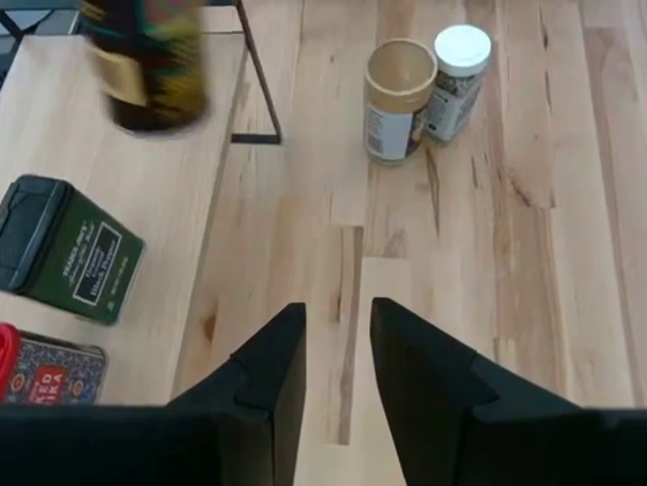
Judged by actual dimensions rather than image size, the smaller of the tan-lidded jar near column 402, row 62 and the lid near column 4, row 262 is the lid.
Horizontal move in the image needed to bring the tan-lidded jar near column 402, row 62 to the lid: left.
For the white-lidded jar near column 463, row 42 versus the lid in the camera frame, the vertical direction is up.
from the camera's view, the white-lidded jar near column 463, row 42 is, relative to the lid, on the right.
